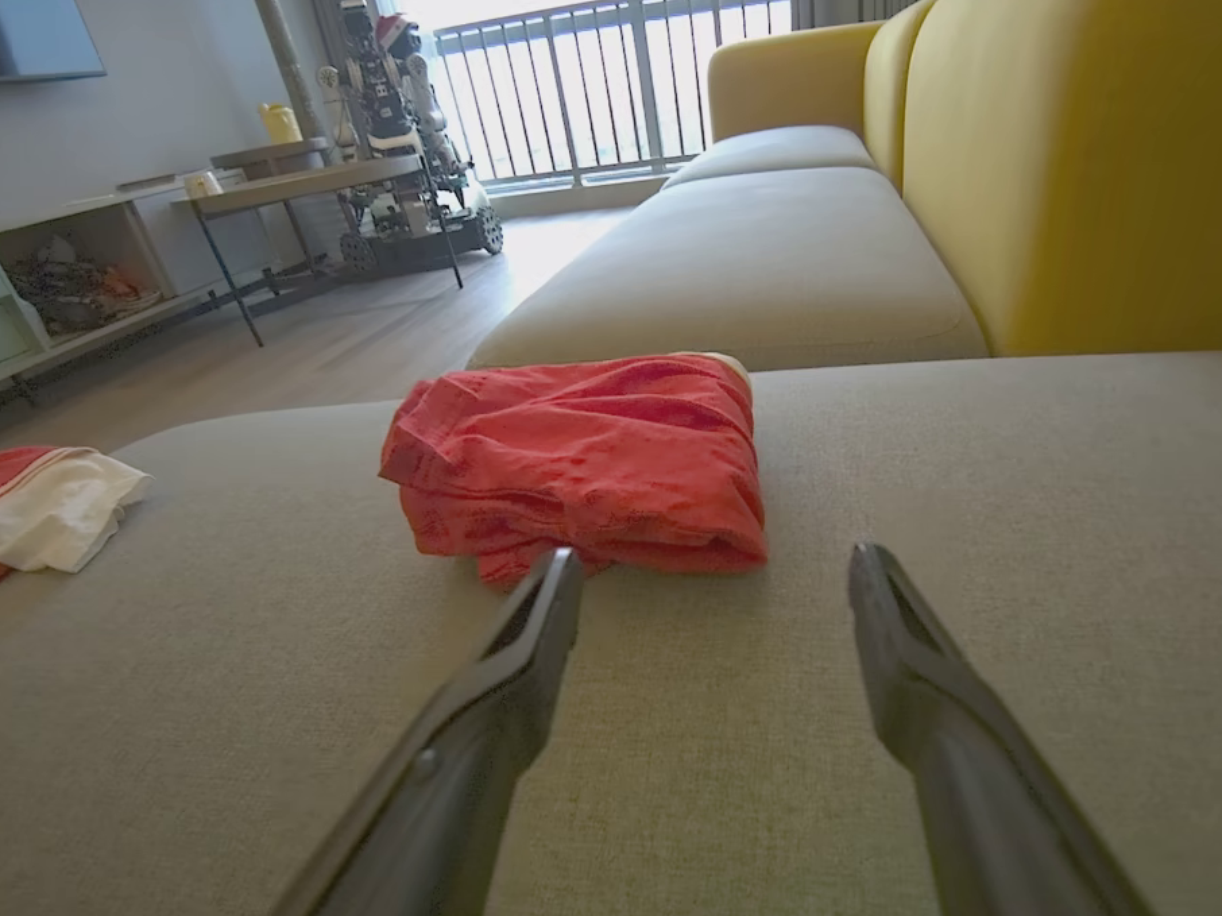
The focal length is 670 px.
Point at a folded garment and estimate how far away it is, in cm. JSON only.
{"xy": [580, 463], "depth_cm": 26.0}
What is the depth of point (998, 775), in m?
0.07
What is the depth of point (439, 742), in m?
0.07
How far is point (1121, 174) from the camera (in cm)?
52.0
